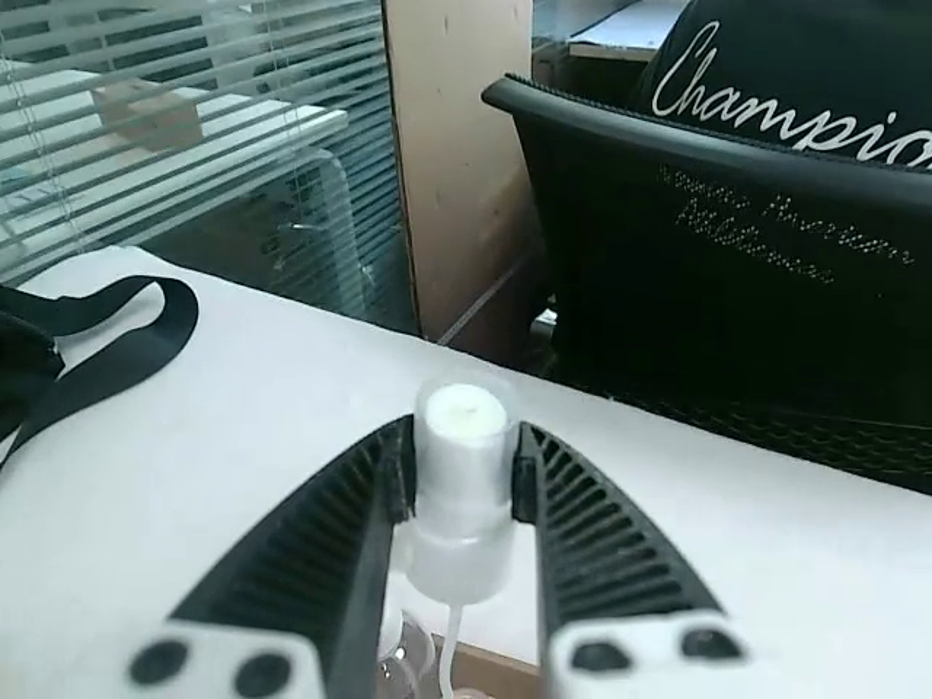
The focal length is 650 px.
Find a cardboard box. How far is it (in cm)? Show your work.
Position in the image: (166, 123)
Endpoints: (93, 90), (200, 139)
Apparent size = sqrt((200 - 93)^2 + (139 - 90)^2) = 118 px
Actual size ≈ 15.0 cm
Depth = focal length * actual size / apparent size = 650 * 15.0 / 118 = 82.6 cm
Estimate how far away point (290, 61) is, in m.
1.000
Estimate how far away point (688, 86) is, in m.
0.730
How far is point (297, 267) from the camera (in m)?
1.152
